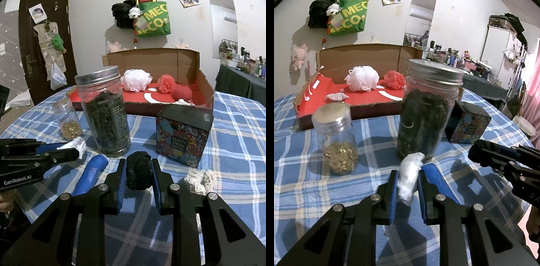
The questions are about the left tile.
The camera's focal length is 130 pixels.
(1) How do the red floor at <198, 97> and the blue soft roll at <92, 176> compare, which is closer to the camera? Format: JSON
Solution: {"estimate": "blue soft roll"}
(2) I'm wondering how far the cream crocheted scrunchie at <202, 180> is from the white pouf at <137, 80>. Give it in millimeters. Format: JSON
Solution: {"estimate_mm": 329}
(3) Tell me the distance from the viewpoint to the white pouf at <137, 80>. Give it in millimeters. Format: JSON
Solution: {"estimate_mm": 360}
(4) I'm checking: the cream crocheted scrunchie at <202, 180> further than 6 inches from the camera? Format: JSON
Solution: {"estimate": false}
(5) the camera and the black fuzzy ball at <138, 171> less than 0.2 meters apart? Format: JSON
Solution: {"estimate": true}
